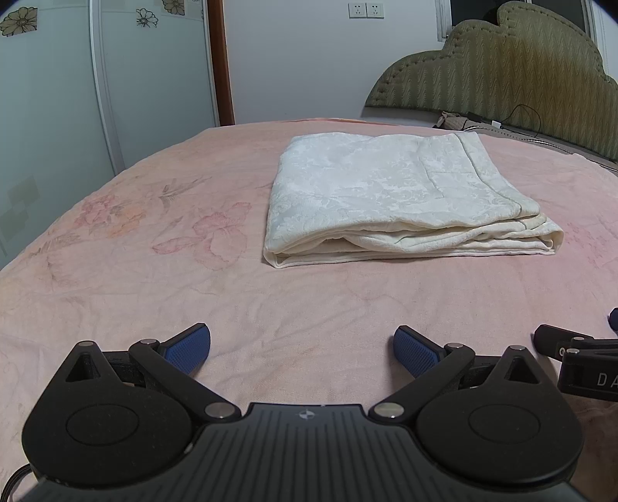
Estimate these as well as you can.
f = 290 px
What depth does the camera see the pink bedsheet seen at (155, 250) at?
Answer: 0.23 m
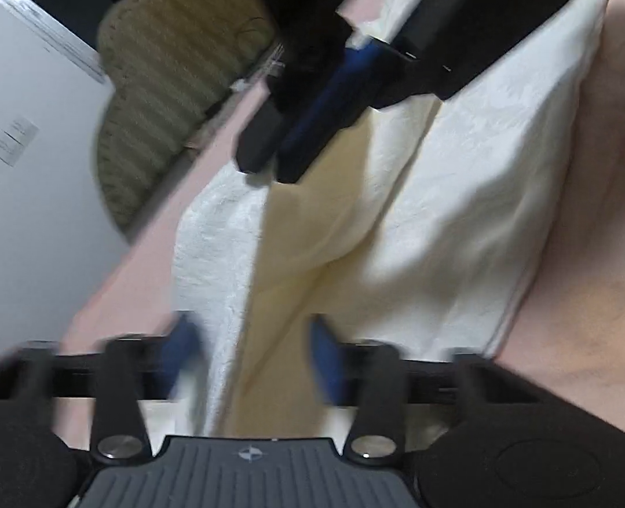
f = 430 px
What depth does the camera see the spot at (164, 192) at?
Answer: 1.55 m
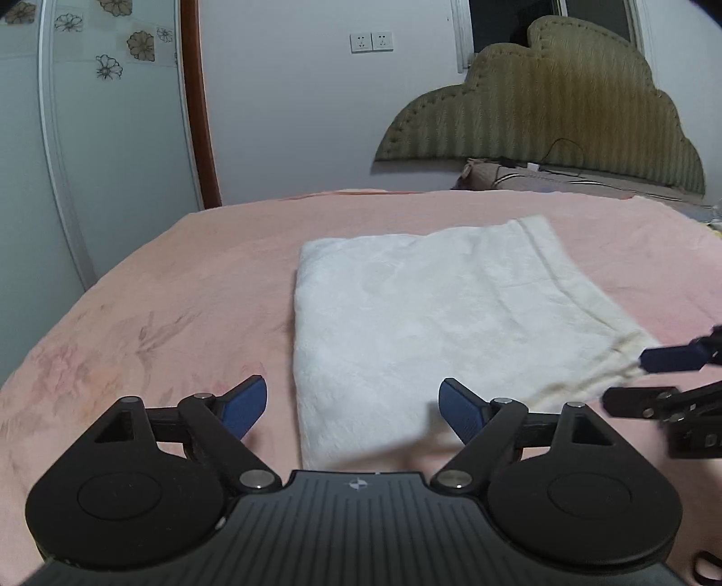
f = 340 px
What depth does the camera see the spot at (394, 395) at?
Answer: 0.17 m
